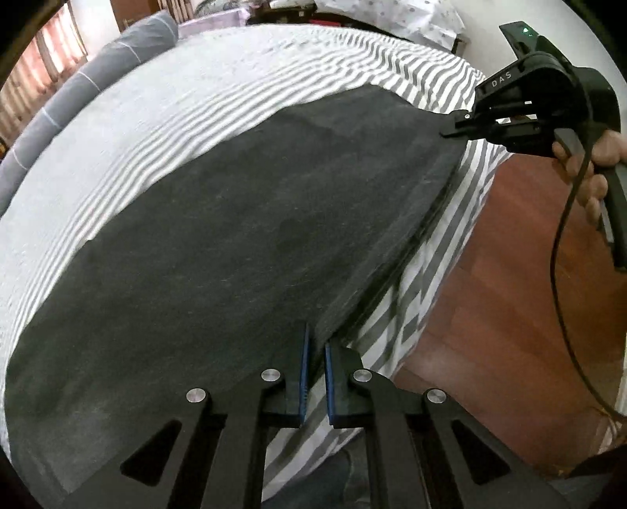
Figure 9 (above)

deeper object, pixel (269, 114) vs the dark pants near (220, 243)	Pixel (269, 114)
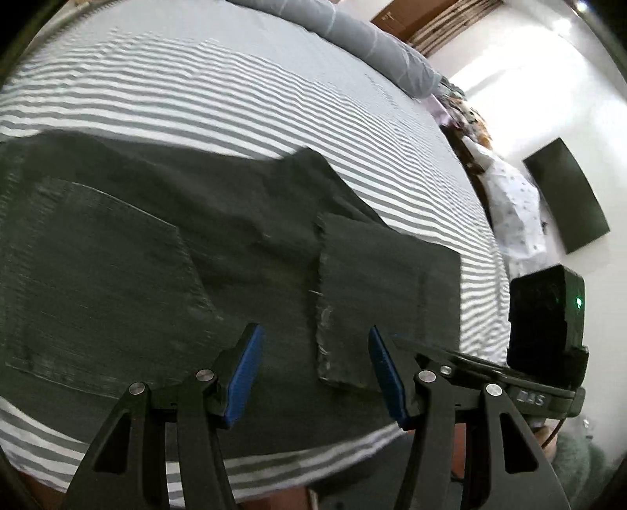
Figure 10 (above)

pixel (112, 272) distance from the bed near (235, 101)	8.6 inches
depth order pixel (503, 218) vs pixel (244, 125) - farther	Pixel (503, 218)
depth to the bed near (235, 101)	8.4 inches
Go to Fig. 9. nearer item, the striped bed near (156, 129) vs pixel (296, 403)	Pixel (296, 403)
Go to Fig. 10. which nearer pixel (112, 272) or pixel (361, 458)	Pixel (112, 272)
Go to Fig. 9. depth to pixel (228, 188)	6.4 inches
